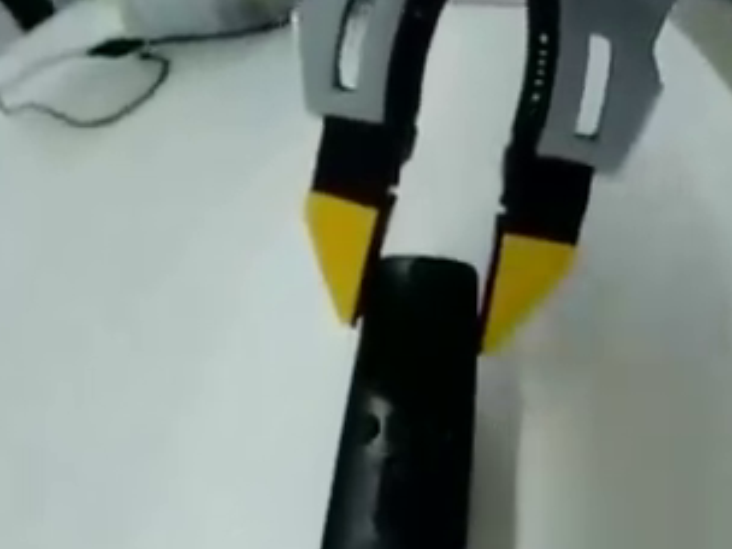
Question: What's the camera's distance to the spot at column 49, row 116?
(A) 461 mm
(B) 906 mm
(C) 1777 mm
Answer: (A) 461 mm

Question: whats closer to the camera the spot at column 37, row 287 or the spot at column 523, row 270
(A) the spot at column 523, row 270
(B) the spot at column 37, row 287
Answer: (A) the spot at column 523, row 270

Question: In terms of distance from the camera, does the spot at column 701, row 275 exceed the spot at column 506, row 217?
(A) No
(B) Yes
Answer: (B) Yes

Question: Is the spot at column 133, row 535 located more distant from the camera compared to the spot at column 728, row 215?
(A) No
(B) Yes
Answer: (A) No

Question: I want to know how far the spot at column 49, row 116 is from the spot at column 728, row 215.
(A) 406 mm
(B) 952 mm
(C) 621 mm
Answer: (C) 621 mm

